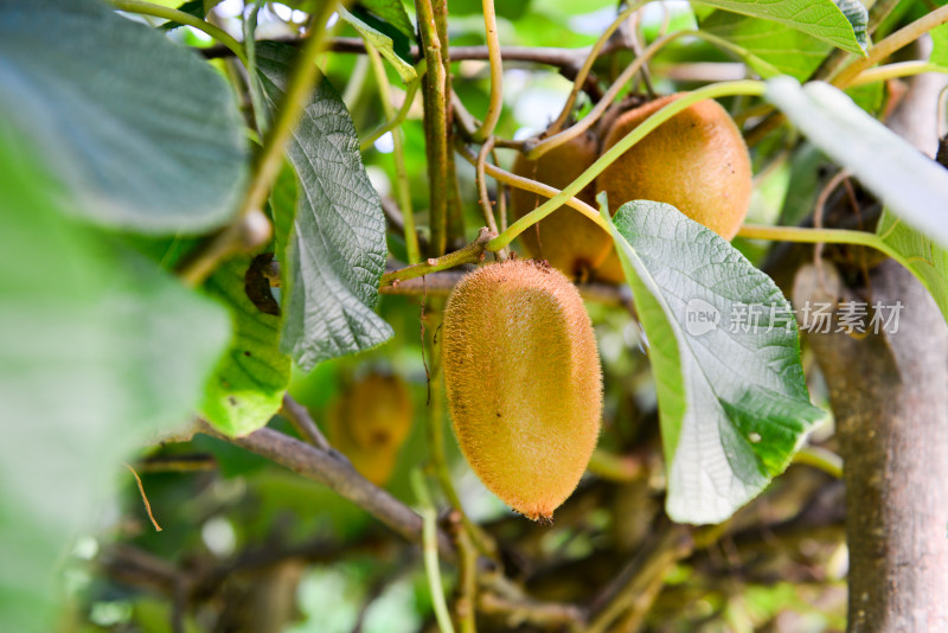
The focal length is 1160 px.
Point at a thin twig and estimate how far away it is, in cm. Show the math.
Position in the image: (335, 480)
Edge pixels: (203, 423), (454, 551)
Size in the image = sqrt((454 - 203)^2 + (551 - 423)^2) = 282 px
Physical size: about 9.7 cm
Distance from the camera = focal length * physical size / size in the image = 1160 * 9.7 / 282 = 39.9 cm
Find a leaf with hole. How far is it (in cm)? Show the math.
Position in the image: (328, 228)
Edge pixels: (290, 48), (343, 353)
Size in the image = sqrt((343 - 290)^2 + (353 - 48)^2) = 310 px
Physical size: about 8.0 cm
Distance from the camera = focal length * physical size / size in the image = 1160 * 8.0 / 310 = 29.9 cm
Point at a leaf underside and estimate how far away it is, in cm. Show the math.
Position in the image: (715, 362)
Edge pixels: (670, 205), (750, 499)
Size in the image = sqrt((750 - 670)^2 + (499 - 205)^2) = 305 px
Physical size: about 7.5 cm
Distance from the camera = focal length * physical size / size in the image = 1160 * 7.5 / 305 = 28.5 cm
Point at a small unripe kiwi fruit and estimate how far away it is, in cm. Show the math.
Position in the image: (523, 383)
Edge pixels: (506, 262), (539, 518)
Size in the image = sqrt((539 - 506)^2 + (518 - 262)^2) = 258 px
Physical size: about 6.8 cm
Distance from the camera = focal length * physical size / size in the image = 1160 * 6.8 / 258 = 30.6 cm
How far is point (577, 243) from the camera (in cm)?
37.6
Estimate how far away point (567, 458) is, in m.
0.304
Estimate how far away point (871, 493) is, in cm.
38.1
